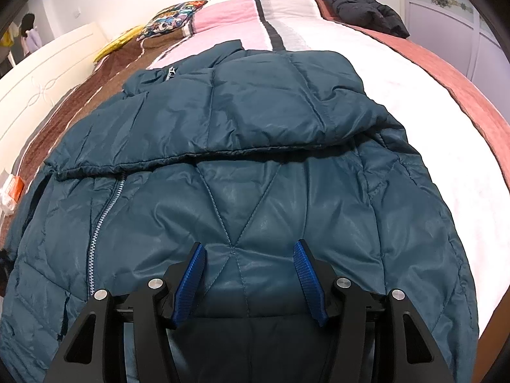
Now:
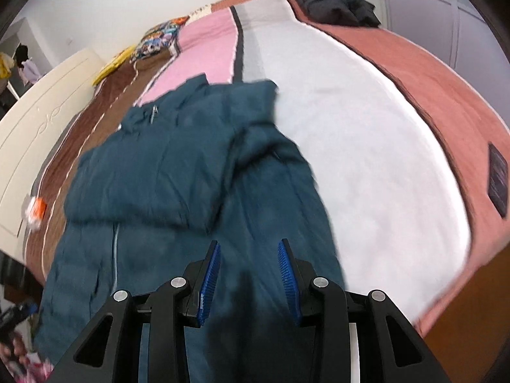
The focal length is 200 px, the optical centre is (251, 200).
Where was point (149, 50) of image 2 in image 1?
[160, 28]
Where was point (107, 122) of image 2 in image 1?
[103, 94]
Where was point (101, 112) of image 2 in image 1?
[99, 86]
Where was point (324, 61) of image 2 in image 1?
[375, 55]
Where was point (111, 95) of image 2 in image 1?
[112, 71]
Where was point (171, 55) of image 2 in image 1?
[184, 35]
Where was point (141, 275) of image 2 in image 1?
hidden
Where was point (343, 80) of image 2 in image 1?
[403, 76]
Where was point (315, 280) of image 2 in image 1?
on the gripper
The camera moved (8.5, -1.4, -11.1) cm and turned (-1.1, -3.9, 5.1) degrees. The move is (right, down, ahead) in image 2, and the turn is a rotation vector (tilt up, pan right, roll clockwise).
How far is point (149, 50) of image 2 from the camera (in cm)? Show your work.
In image 1: (160, 28)
Lens distortion: too large to triangulate
Estimated depth ≈ 89.0 cm
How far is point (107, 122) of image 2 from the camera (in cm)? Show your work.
In image 1: (103, 94)
Lens distortion: too large to triangulate
Estimated depth ≈ 62.1 cm
